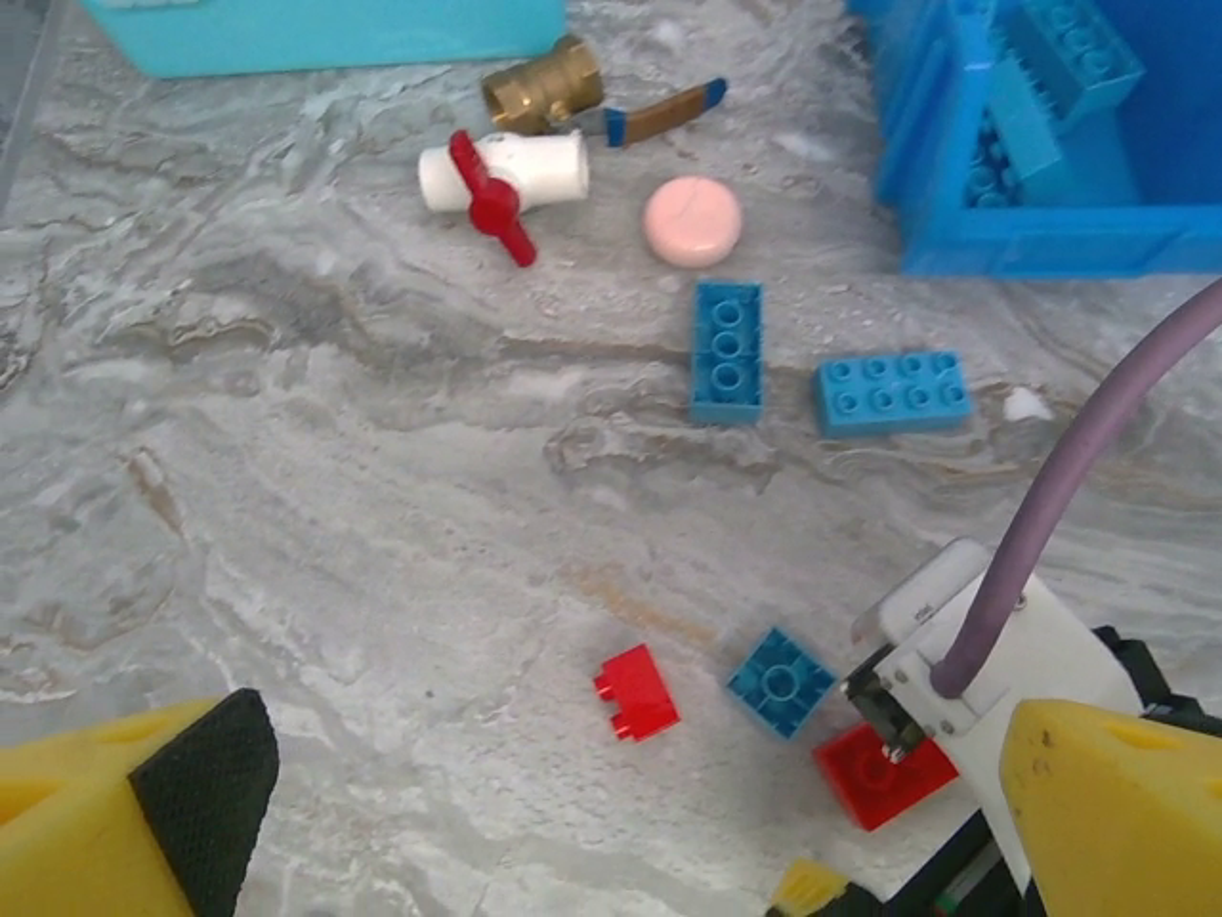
At full length, the small red brick at pixel (634,692) measures close to 3.2 cm.
In reality, the small red brick at pixel (634,692) is 2.0 cm wide.
In this image, the depth of the red handle at pixel (493,207) is roughly 34.5 cm.
The estimated distance from the small red brick at pixel (634,692) to the red handle at pixel (493,207) is 22.3 cm.
The pink disc at pixel (692,220) measures 4.9 cm across.
Between the small red brick at pixel (634,692) and the brass fitting at pixel (541,83), the one more in the foreground is the small red brick.
Seen from the camera, the pink disc at pixel (692,220) lies at a depth of 36.7 cm.
